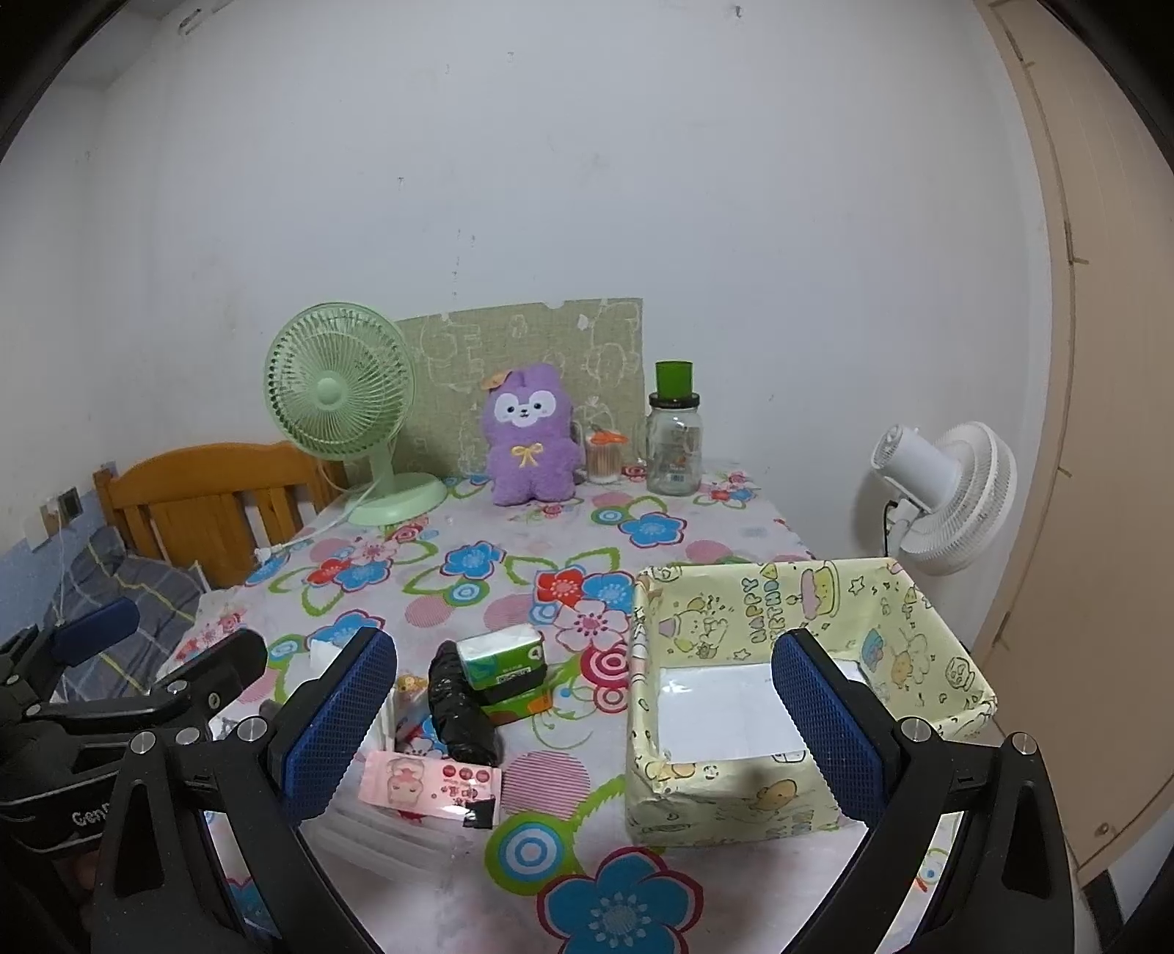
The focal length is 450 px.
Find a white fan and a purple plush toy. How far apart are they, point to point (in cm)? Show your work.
White fan: pixel (946, 492), depth: about 58.1 cm
Purple plush toy: pixel (529, 437), depth: about 63.7 cm
Difference in the image plane: about 69.2 cm
Depth difference = 63.7 - 58.1 = 5.6 cm
Straight-line distance = sqrt(difference in the image plane^2 + depth difference^2) = sqrt(69.2^2 + 5.6^2) = 69.4 cm
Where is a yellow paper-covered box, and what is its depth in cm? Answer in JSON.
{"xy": [722, 715], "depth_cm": 28.0}
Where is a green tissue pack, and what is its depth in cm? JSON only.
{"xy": [503, 657], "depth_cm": 27.3}
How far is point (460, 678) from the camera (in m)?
0.29
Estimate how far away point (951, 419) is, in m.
0.72
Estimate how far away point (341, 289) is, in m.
0.65
